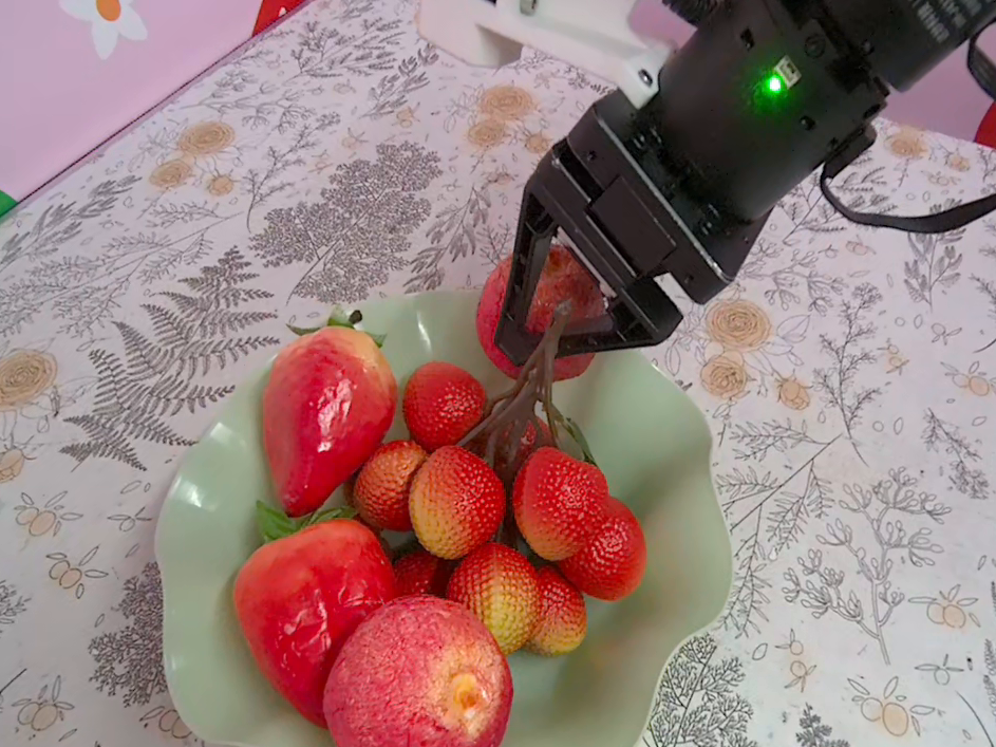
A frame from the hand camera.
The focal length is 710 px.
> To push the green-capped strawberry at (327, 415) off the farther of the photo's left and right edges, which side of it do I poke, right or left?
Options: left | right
left
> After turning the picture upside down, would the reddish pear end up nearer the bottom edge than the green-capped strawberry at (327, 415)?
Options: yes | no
no
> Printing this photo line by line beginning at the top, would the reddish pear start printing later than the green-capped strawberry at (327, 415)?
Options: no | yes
yes
